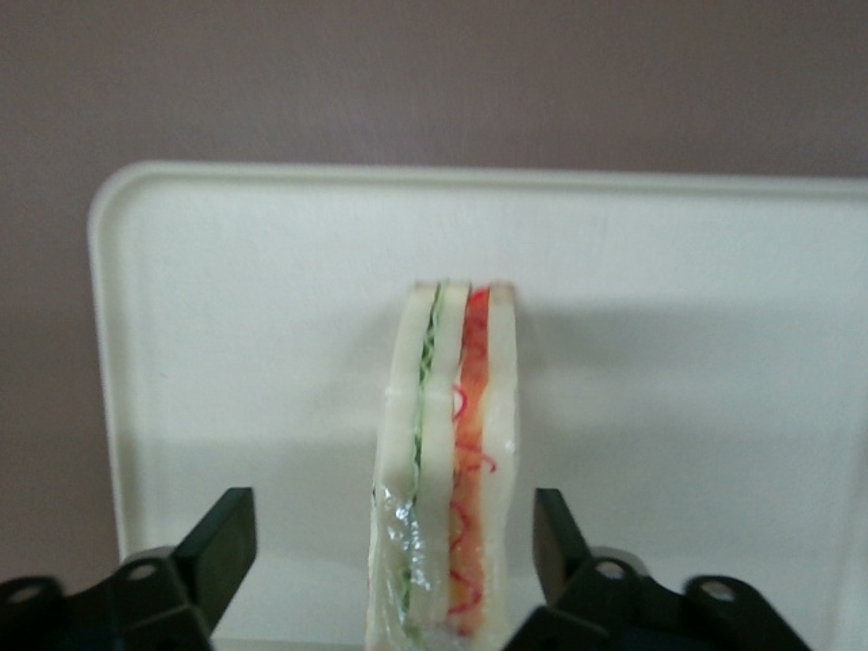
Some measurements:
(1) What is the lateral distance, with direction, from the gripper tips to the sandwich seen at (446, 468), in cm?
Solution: Right 1.5 centimeters
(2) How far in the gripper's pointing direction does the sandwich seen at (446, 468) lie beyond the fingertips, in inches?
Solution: About 0.6 inches
